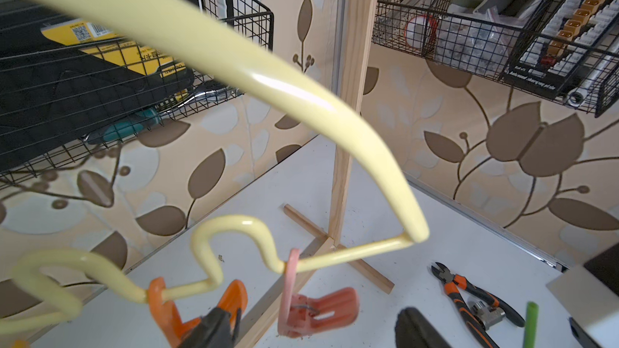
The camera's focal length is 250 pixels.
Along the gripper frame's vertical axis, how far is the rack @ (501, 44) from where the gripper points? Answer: 3.4 in up
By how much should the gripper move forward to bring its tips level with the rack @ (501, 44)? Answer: 12.0 in
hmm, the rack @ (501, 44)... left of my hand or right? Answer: Right
